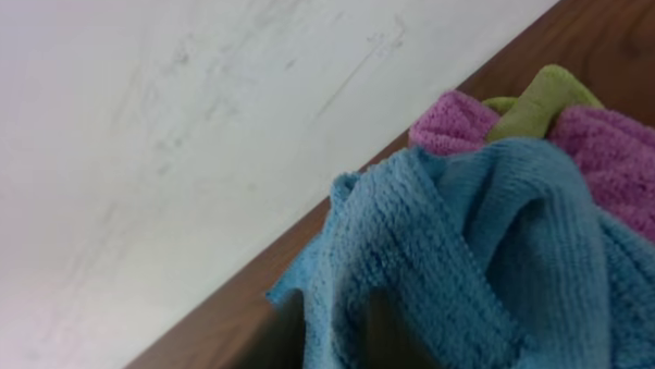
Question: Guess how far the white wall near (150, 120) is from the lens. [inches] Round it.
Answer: 11 inches, roughly.

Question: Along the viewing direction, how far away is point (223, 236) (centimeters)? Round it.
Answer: The depth is 42 centimeters.

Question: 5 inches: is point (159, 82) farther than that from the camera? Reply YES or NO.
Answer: YES

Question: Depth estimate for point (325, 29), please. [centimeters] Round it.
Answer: 24 centimeters, roughly.

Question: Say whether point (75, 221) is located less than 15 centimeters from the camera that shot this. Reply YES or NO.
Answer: NO

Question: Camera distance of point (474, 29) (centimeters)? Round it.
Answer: Point (474, 29) sits about 25 centimeters away.

